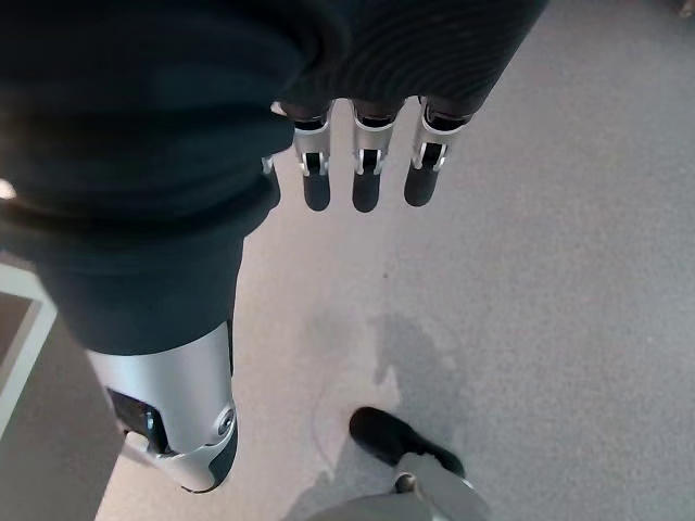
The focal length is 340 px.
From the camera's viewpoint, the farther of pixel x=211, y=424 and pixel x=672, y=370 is pixel x=672, y=370.
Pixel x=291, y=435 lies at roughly 597 mm from the camera.
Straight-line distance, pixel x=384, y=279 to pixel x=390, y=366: 155 mm.
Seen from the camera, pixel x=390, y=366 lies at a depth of 584 mm.
